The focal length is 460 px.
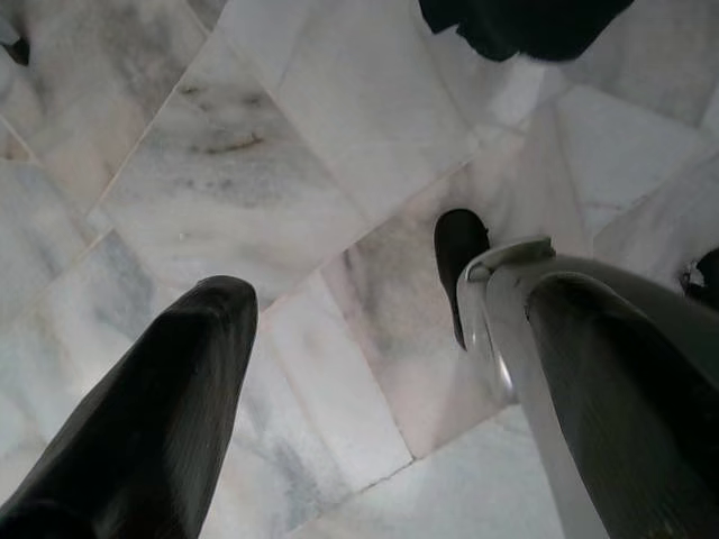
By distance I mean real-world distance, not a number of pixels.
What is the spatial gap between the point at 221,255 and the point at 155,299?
12.9 centimetres

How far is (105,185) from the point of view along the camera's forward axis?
658 millimetres

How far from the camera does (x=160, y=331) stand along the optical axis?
0.235 ft

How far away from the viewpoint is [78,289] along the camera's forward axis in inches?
27.34

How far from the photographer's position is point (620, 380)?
6.8cm

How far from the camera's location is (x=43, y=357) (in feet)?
2.43

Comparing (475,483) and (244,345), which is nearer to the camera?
(244,345)

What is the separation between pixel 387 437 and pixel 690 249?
463mm

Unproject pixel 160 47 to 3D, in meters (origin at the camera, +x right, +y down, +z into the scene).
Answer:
(-0.279, -0.301, 0.611)

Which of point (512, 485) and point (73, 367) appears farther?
point (73, 367)

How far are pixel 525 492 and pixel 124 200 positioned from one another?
707 millimetres

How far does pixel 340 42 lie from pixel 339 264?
28.6cm

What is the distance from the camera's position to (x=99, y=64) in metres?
0.63

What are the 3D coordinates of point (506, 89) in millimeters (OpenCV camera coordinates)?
(174, -221, 554)

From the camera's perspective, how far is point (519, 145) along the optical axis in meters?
0.56

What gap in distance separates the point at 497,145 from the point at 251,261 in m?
0.36

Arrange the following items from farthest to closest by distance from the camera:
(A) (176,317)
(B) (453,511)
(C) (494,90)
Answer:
(B) (453,511)
(C) (494,90)
(A) (176,317)

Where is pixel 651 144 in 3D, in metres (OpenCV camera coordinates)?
(0.345, -0.150, 0.541)

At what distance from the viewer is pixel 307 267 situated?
628 mm

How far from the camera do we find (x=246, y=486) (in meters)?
0.71

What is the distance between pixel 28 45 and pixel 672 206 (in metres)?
0.89

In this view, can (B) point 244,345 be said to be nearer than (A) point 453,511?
Yes

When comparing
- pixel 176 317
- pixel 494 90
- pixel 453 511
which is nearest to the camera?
pixel 176 317
